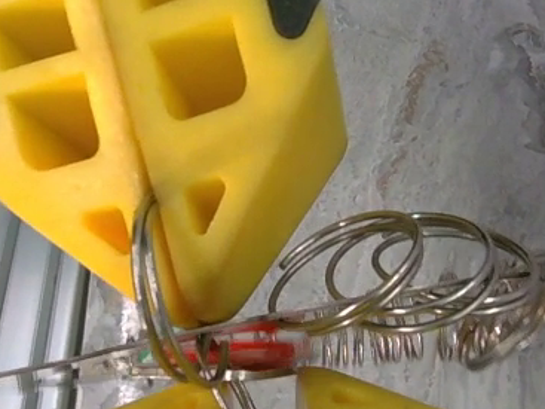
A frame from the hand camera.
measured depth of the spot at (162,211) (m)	0.069
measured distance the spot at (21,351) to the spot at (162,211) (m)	0.276
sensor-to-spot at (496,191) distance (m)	0.323
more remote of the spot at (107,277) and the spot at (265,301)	spot at (265,301)
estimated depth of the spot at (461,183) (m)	0.328
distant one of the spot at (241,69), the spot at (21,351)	spot at (21,351)
